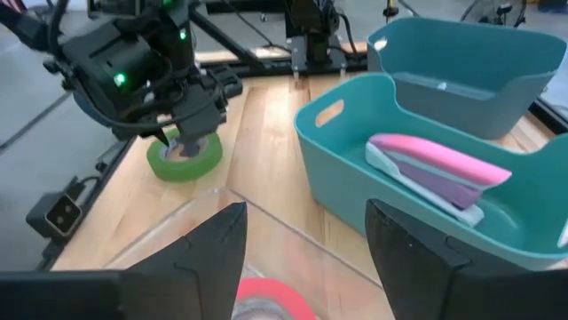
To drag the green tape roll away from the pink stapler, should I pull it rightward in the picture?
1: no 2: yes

1

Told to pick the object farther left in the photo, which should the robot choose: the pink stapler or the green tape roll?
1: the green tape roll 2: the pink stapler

1

